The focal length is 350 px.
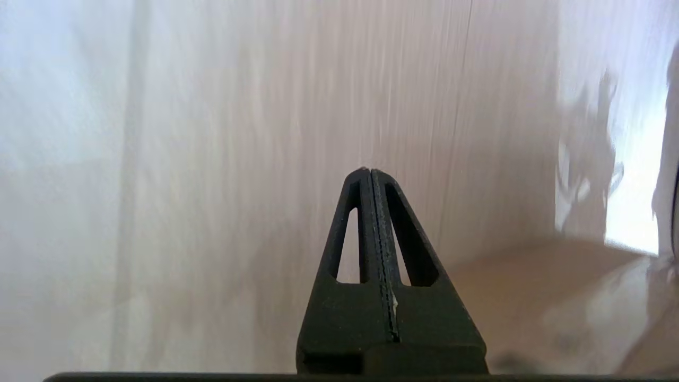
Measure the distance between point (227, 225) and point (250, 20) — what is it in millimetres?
97

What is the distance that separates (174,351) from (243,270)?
0.048m

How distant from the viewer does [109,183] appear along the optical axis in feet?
0.455

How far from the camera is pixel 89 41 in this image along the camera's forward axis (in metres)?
0.129

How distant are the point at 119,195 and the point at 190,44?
0.071 meters

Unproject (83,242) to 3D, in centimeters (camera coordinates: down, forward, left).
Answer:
(1.9, 13.6, 10.1)

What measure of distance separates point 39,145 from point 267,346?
14.1cm

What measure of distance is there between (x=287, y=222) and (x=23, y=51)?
0.410ft

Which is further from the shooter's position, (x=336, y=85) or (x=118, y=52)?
(x=336, y=85)

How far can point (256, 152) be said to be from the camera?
0.173 m

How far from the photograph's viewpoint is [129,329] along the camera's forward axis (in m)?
0.149

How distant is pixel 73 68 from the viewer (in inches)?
5.02

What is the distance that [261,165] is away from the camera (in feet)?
0.578

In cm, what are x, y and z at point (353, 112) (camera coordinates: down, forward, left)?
(-4.7, 19.8, -0.9)

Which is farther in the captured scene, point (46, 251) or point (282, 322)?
point (282, 322)

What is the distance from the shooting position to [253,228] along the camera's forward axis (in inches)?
7.04

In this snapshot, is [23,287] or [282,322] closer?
[23,287]

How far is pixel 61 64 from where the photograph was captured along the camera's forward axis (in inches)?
4.94

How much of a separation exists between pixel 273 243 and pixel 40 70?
0.119m

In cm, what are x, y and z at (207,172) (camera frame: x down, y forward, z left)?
(-1.1, 16.2, 6.1)

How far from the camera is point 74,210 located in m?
0.133
